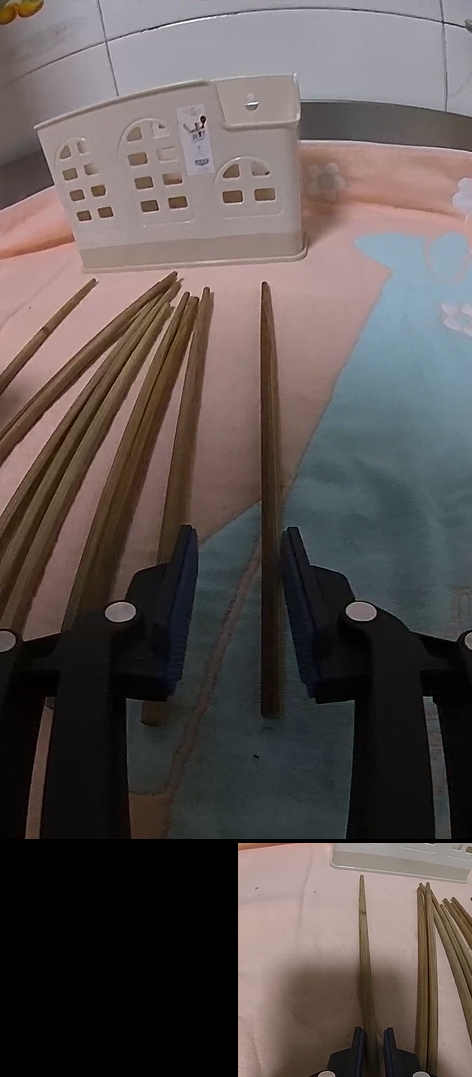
- distance from camera to the point at (364, 922): 7 inches.
- the point at (395, 928) vs the point at (257, 1056) farther: The point at (395, 928).
- farthest of the point at (285, 863) and the point at (300, 907): The point at (285, 863).
- the point at (396, 1049) or the point at (319, 916) farther away: The point at (319, 916).
